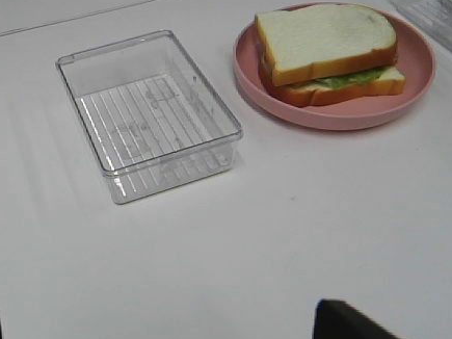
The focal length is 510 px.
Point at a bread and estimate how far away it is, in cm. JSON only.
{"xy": [313, 42], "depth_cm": 53.8}
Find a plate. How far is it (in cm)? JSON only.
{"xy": [361, 112], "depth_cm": 52.8}
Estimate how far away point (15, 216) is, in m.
0.474
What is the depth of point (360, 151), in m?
0.502
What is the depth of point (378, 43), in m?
0.528
